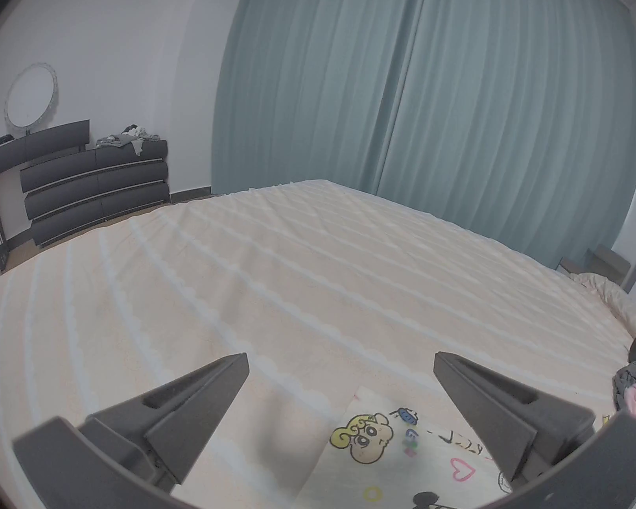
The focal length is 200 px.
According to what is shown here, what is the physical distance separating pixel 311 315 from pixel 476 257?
554 millimetres

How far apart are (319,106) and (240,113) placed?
29.82 inches

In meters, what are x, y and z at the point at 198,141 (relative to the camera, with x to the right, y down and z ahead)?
(-1.113, -1.017, 1.590)

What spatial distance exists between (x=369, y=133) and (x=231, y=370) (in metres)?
1.301

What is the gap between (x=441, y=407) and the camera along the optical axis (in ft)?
0.478

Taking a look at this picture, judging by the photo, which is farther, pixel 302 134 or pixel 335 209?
pixel 302 134

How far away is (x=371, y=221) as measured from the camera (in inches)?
23.22

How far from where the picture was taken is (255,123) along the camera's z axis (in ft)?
4.675

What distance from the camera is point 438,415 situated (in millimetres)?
139

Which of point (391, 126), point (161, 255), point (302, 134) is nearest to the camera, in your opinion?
point (161, 255)

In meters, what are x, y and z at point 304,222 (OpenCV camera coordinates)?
(-0.034, -0.079, 0.498)

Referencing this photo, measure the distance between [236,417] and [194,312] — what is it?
12.8 cm

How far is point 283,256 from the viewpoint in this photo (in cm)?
34.4

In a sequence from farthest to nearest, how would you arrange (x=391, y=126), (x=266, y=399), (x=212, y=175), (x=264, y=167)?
(x=212, y=175), (x=264, y=167), (x=391, y=126), (x=266, y=399)

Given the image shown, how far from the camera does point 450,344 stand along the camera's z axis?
8.58 inches

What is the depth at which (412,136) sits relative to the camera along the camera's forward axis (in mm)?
974

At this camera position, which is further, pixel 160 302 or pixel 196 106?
pixel 196 106

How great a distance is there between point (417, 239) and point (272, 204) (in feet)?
1.398

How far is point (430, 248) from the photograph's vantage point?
48.8 centimetres

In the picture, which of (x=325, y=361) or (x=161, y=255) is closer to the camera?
(x=325, y=361)

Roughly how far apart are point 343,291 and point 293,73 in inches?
62.12

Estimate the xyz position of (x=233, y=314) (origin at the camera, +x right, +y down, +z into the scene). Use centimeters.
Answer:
(-9.7, 6.8, 22.1)

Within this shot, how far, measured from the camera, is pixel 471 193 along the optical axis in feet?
3.032
